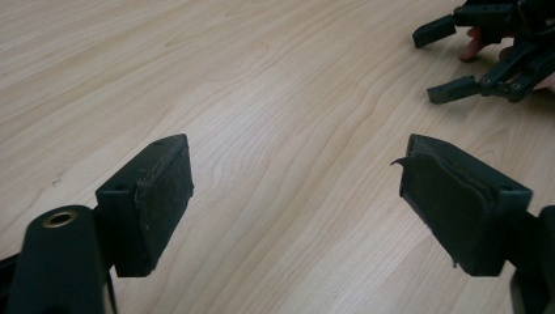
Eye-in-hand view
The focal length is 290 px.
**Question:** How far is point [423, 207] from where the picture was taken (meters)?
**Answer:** 0.091 meters

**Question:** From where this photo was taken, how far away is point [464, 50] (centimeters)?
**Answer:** 34.0 centimeters

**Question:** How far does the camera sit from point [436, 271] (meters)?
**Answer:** 0.218 meters

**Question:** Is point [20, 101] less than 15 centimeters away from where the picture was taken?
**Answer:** no

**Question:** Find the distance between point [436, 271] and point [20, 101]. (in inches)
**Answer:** 14.3 inches

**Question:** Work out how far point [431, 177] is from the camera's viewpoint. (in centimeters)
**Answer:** 8.6 centimeters

